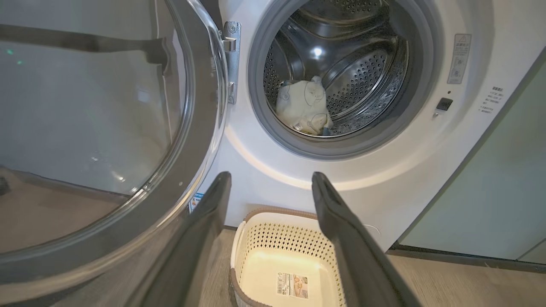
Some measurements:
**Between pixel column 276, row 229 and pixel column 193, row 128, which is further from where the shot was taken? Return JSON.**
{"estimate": "pixel column 276, row 229"}

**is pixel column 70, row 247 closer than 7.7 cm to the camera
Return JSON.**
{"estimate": false}

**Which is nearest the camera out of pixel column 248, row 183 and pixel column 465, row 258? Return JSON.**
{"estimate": "pixel column 248, row 183"}

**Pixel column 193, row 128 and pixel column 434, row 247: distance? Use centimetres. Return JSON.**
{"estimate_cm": 69.6}

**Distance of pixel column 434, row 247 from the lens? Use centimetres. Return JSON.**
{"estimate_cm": 57.0}

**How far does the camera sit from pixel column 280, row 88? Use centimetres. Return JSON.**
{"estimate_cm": 54.5}

